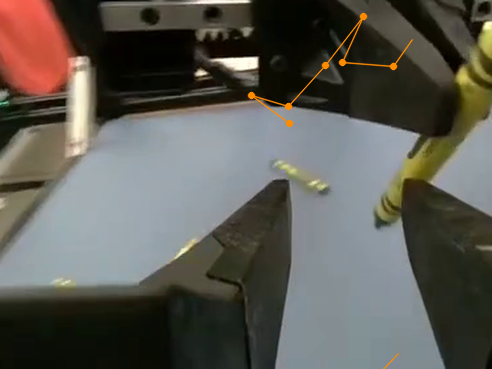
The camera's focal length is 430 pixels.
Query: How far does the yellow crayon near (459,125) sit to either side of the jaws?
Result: 22 mm to the right.
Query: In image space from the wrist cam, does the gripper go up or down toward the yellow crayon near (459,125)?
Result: Up.
